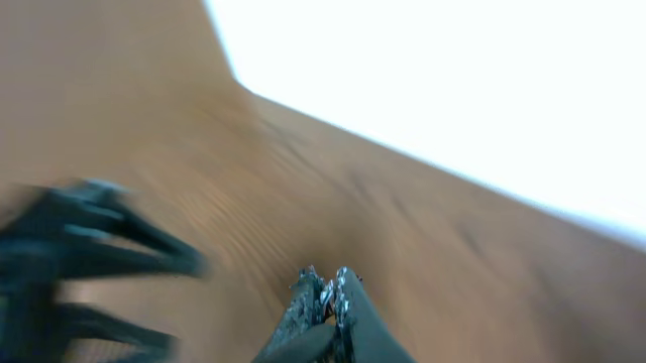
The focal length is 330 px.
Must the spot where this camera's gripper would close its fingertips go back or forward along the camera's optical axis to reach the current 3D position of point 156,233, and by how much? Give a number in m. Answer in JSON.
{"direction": "forward", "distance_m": 0.110}

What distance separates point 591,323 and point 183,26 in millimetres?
955

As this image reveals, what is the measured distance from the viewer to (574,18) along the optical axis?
12.18 inches

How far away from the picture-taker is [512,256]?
0.402 metres

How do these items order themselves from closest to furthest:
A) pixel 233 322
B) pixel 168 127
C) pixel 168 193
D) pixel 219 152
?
pixel 233 322, pixel 168 193, pixel 219 152, pixel 168 127

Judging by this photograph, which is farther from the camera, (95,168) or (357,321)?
(95,168)

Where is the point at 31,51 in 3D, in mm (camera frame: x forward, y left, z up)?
(645, 572, 255)

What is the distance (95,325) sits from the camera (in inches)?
8.39

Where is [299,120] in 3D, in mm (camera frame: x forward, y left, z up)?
(759, 48, 138)

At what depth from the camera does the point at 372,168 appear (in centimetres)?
57.9

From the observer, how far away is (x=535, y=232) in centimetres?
41.9

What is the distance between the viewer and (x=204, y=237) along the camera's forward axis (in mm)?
535

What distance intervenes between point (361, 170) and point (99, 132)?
2.099 ft

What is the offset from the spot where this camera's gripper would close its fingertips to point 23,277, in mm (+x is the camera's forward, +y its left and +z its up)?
(56, 138, -11)

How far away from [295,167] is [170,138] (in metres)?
0.395

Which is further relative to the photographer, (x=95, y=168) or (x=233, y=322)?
(x=95, y=168)

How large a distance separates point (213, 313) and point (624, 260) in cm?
49.6

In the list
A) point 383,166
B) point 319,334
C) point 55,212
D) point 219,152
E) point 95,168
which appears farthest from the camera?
point 95,168

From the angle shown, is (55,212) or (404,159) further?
(404,159)

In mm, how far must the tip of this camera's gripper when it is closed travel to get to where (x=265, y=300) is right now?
359

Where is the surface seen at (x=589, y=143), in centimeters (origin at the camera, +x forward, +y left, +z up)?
(36.0, -30.0, 4.1)

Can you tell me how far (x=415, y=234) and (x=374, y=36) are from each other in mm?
301

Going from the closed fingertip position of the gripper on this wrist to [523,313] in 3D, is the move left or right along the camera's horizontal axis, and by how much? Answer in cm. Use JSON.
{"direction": "right", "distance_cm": 22.0}

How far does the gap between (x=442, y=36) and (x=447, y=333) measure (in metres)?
0.355

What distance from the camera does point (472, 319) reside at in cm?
35.7

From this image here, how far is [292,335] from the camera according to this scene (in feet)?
0.210

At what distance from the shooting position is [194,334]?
410mm
